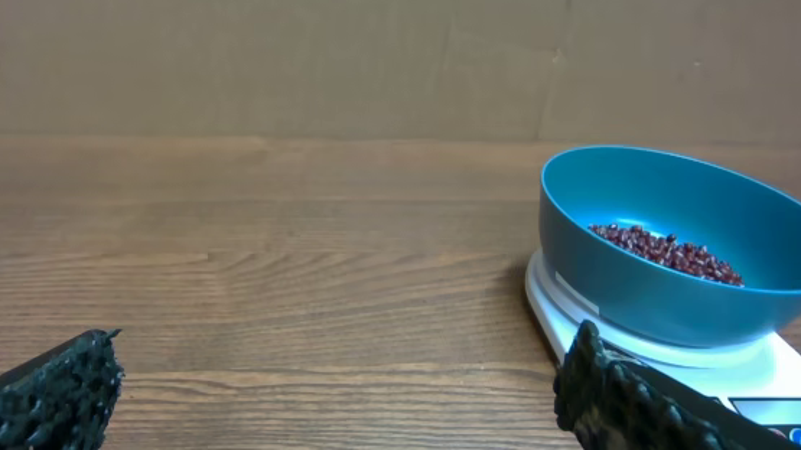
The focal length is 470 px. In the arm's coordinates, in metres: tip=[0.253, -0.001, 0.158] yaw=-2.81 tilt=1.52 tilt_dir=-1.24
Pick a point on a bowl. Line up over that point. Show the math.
Bowl: pixel (661, 191)
Going straight down, the gripper lands: below the image
Error right in the image: about 0.254 m
Error up in the image: about 0.255 m
Image right, in the arm's axes = (cos(yaw), sin(yaw)) = (cos(-2.81), sin(-2.81)) = (-0.946, -0.326)
Image up, in the arm's axes = (-sin(yaw), cos(yaw)) = (0.326, -0.946)
Move = error right * image right + error up * image up = 0.254 * (-0.946, -0.326) + 0.255 * (0.326, -0.946) = (-0.157, -0.324) m
Goal = tip + move = (0.253, -0.001) + (-0.157, -0.324) = (0.096, -0.325) m
Distance to move = sqrt((-0.157)^2 + (-0.324)^2) = 0.360 m
Lined up to begin with (within 0.02 m)? 0.360 >= 0.02, so no
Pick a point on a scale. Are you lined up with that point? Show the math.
Scale: pixel (748, 375)
Going straight down, the gripper lands: below the image
Error right in the image: about 0.250 m
Error up in the image: about 0.123 m
Image right, in the arm's axes = (cos(yaw), sin(yaw)) = (cos(-2.81), sin(-2.81)) = (-0.946, -0.326)
Image up, in the arm's axes = (-sin(yaw), cos(yaw)) = (0.326, -0.946)
Move = error right * image right + error up * image up = 0.250 * (-0.946, -0.326) + 0.123 * (0.326, -0.946) = (-0.196, -0.198) m
Goal = tip + move = (0.253, -0.001) + (-0.196, -0.198) = (0.057, -0.199) m
Distance to move = sqrt((-0.196)^2 + (-0.198)^2) = 0.279 m
Lined up (within 0.02 m)? 0.279 >= 0.02, so no
